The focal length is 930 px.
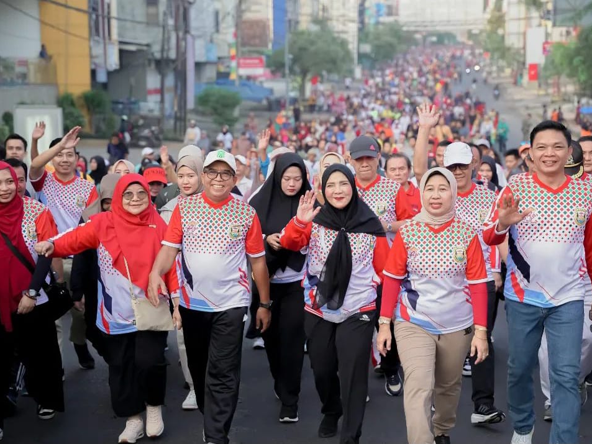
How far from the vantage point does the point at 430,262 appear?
5423 mm

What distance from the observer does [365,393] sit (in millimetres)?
5860

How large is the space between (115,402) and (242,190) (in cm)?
502

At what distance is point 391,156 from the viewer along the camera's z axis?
8.70 metres

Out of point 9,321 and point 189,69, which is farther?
point 189,69

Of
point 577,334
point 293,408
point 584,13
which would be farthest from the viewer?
point 584,13

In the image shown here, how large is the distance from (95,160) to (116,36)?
31.2 m

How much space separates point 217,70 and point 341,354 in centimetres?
5513

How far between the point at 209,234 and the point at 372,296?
1122mm

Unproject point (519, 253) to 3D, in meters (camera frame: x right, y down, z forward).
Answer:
(1.35, 0.19, 5.55)

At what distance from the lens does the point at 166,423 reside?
6.74 meters

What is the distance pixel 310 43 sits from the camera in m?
67.5

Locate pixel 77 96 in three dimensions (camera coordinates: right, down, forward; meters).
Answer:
(-8.60, -4.95, 36.58)

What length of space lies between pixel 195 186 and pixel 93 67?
33.2 meters

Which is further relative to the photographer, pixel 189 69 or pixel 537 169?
pixel 189 69

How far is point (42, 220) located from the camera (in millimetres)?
6462

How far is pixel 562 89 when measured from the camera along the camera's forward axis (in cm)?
6888

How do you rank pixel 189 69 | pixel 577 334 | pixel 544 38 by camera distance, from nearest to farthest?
pixel 577 334 < pixel 189 69 < pixel 544 38

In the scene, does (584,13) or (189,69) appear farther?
(189,69)

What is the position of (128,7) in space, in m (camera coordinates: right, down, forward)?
(-8.12, -10.41, 44.89)

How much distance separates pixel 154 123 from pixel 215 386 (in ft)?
119

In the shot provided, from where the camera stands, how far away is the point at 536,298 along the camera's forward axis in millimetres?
5495

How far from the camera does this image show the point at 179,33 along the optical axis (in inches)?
1858
